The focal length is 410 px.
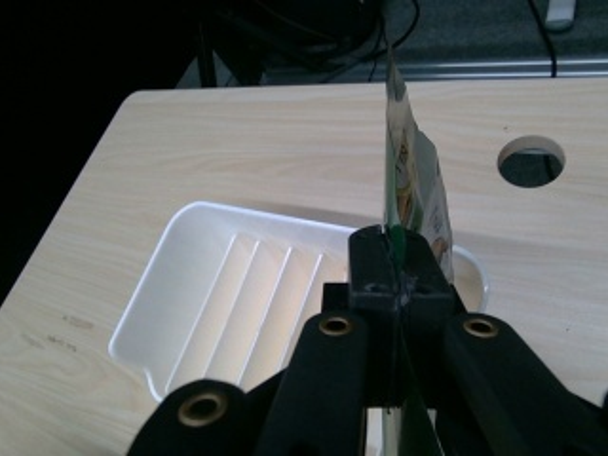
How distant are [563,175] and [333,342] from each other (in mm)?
301

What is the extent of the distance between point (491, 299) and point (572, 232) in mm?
74

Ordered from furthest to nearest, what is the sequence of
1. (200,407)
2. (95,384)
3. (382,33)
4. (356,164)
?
1. (382,33)
2. (95,384)
3. (356,164)
4. (200,407)

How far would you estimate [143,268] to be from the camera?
1.473 ft

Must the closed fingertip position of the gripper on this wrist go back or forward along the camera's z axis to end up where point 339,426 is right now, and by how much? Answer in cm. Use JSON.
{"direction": "back", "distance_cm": 6.1}

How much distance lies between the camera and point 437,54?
1.277 meters

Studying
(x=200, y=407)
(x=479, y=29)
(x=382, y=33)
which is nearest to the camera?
(x=200, y=407)

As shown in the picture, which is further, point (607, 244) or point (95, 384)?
point (95, 384)

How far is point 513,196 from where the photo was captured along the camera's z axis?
0.302 m

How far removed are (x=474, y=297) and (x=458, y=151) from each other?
0.552 ft

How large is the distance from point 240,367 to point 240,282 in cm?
5.9

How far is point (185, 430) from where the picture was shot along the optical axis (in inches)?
2.09

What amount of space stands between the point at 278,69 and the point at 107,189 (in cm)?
114.3

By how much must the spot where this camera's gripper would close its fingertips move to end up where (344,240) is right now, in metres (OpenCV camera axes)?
(0.007, -0.001, 0.149)

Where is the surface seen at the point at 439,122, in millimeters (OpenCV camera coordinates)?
(122, -94, 360)

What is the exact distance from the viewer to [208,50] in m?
1.347

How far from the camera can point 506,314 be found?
0.890 feet

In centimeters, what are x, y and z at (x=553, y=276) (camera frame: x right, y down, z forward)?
(17.1, 3.3, 26.7)

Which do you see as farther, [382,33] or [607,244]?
[382,33]

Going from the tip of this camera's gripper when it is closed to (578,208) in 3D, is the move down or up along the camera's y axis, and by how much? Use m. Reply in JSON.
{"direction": "up", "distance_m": 0.023}

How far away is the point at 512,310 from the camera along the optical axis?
0.270 metres

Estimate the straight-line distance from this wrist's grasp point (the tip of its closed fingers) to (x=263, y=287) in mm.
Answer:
202

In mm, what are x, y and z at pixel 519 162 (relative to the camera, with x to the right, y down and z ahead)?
(181, -55, 330)

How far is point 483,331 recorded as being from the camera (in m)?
0.069

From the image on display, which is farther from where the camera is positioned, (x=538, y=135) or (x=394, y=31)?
(x=394, y=31)

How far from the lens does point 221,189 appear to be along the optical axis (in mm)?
448

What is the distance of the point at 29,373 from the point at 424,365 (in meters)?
0.507
